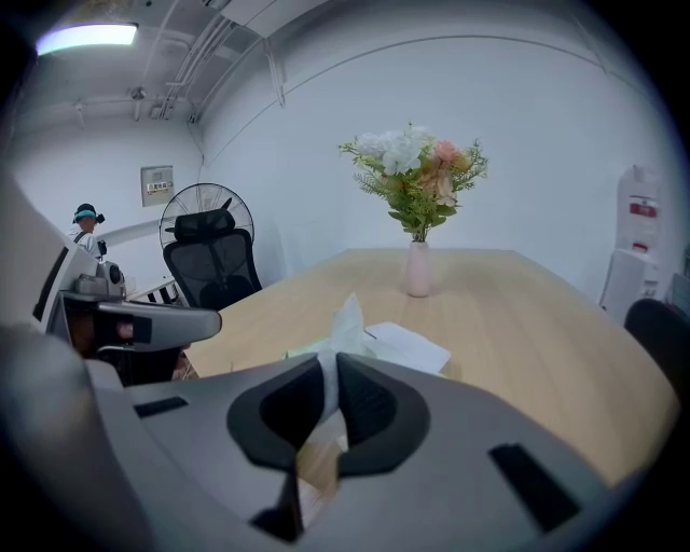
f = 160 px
At what distance from the camera does pixel column 197, row 217 appear? Answer: 28.1 inches
What depth does the camera see pixel column 307, row 161 at? Answer: 39.7 inches
distance from camera to pixel column 240, row 146? Answer: 49.7 inches
camera to pixel column 291, row 217 longer than camera to pixel column 201, row 236? True or false? Answer: true
